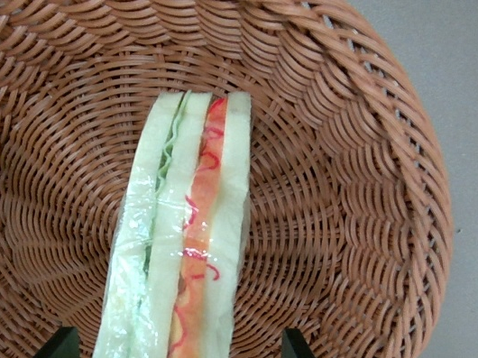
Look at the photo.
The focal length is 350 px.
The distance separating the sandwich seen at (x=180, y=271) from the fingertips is 1.6 in.
